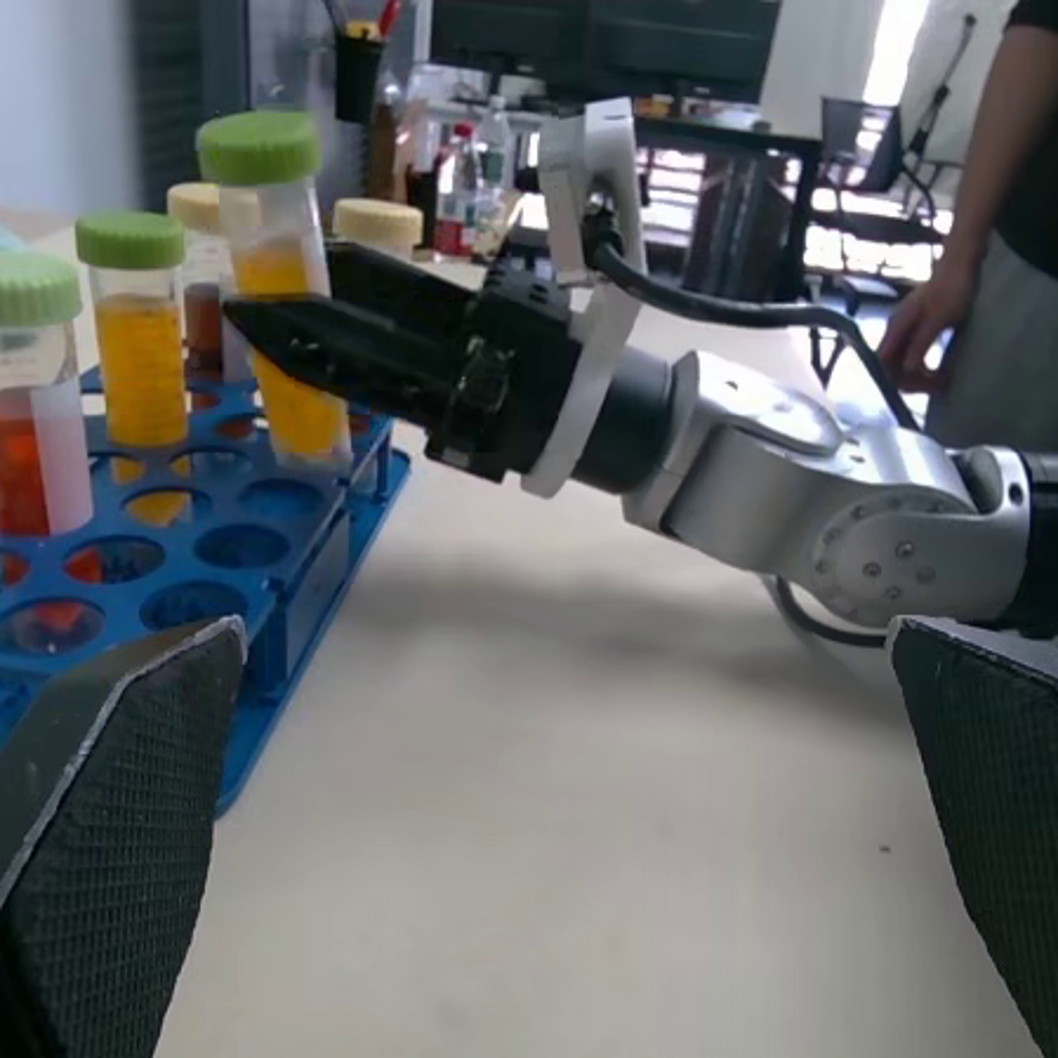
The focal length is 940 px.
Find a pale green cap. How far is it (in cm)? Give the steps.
Pixel: (123, 241)
Edges: (76, 240), (182, 240)
Size in pixels = 182 - 76 = 106 px
Real size ≈ 3.2 cm
Depth = focal length × real size / size in pixels = 940 × 3.2 / 106 = 28.4 cm
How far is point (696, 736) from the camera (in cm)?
28.9
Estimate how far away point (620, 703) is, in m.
0.30
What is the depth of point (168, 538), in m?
0.27
